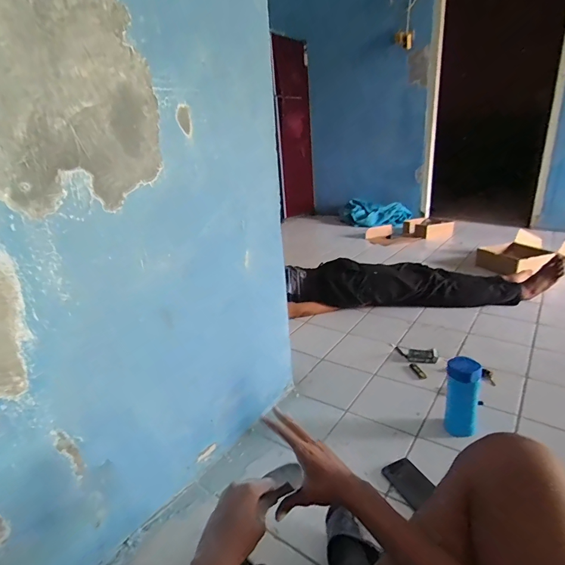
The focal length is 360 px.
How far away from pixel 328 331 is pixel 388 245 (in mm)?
1437

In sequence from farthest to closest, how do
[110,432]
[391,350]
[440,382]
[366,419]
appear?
[391,350], [440,382], [366,419], [110,432]

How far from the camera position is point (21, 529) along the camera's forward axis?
613 millimetres

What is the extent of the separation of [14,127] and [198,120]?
33.1 centimetres

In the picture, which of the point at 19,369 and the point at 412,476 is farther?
the point at 412,476

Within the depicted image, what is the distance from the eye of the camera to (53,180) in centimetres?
54.1

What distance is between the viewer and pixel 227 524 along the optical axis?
0.456m

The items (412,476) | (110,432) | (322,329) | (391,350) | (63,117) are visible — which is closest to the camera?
(63,117)

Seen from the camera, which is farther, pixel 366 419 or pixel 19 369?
pixel 366 419

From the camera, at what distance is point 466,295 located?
1.576 meters

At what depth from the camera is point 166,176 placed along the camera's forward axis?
69.6 centimetres

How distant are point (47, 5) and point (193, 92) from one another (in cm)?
25.0

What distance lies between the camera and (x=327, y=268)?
170.8 cm

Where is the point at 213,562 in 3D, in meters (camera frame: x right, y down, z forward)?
(-0.082, 0.329, 0.427)

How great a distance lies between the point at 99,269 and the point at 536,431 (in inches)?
42.45

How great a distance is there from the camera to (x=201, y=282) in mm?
828

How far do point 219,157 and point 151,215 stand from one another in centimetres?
22.1

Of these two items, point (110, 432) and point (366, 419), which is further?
point (366, 419)

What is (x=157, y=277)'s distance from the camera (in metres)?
0.723

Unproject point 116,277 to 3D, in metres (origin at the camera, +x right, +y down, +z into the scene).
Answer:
(-0.299, -0.009, 0.654)

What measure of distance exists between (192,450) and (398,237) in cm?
237.2

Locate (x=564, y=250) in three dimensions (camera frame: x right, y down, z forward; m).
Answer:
(1.508, -0.174, 1.940)

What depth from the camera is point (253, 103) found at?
2.841 feet
